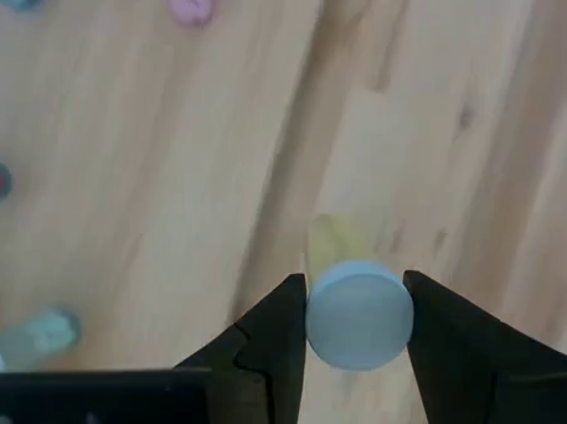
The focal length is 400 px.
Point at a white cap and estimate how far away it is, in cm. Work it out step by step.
Pixel: (359, 311)
Endpoints: (359, 260), (359, 370)
Span in pixels = 370 - 260 = 110 px
Actual span ≈ 2.6 cm
Distance = focal length × actual span / span in pixels = 400 × 2.6 / 110 = 9.5 cm
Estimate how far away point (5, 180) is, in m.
0.201
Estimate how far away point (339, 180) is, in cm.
25.1
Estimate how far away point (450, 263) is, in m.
0.252
